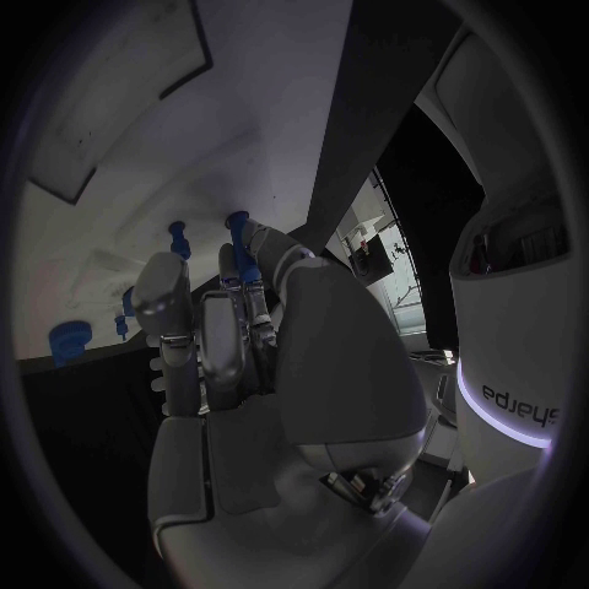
Operator: What is the Euclidean distance between point (166,174) and point (295,138)?
A. 52 millimetres
B. 125 millimetres
C. 81 millimetres
D. 34 millimetres
Robot: C
Operator: Checking: how far is point (166,174) from my camera right now?
A. 105 millimetres
B. 63 millimetres
C. 173 millimetres
Robot: B
Operator: camera to point (185,225) distance pls
A. 149 millimetres
B. 101 millimetres
Robot: B
Operator: depth of point (295,138)
A. 56 millimetres
B. 92 millimetres
C. 34 millimetres
Robot: B
Operator: I'd like the distance from the camera to point (248,209).
A. 18 millimetres
B. 67 millimetres
C. 34 millimetres
D. 131 millimetres
Robot: D
Operator: How far are point (193,173) and point (323,223) from each other?
A. 136 millimetres
B. 254 millimetres
C. 477 millimetres
D. 72 millimetres
Robot: B
Operator: Point (193,173) is how far from the camera?
A. 48 millimetres
B. 73 millimetres
C. 32 millimetres
Robot: B
